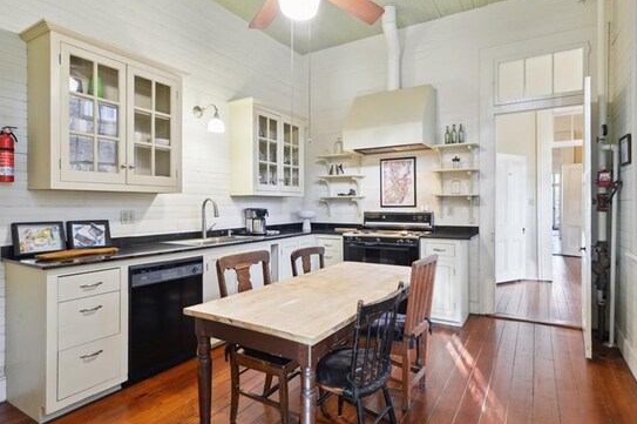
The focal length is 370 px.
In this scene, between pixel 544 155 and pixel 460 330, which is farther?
pixel 544 155

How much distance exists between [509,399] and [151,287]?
2.65 meters

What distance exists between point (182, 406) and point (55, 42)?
2543mm

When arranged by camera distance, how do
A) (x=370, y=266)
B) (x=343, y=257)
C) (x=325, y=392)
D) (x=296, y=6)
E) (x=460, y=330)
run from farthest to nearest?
(x=343, y=257) > (x=460, y=330) > (x=370, y=266) > (x=325, y=392) > (x=296, y=6)

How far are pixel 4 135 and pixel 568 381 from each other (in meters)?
4.25

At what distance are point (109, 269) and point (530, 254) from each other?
6.01 metres

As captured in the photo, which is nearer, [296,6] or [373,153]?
[296,6]

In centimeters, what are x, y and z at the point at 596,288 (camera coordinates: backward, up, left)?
(-340, -73, -267)

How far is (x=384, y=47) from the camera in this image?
4.89 m

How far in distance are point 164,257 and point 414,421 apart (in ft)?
7.00

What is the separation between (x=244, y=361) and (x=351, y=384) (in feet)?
2.13

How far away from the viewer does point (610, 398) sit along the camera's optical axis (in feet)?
7.72

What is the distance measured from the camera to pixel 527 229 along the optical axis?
19.7 feet

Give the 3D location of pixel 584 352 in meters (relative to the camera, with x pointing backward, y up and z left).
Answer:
(-3.05, -1.20, -2.28)

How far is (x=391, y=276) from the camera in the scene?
8.56 feet

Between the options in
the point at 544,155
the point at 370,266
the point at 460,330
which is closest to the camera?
the point at 370,266

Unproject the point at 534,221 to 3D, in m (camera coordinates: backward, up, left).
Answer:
(-5.96, -0.16, -3.62)

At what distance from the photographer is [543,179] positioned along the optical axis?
19.5 feet

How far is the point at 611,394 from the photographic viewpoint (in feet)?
7.90

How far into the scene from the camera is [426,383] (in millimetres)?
2650

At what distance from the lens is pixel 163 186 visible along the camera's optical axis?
129 inches

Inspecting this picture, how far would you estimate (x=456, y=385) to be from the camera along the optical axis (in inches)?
102
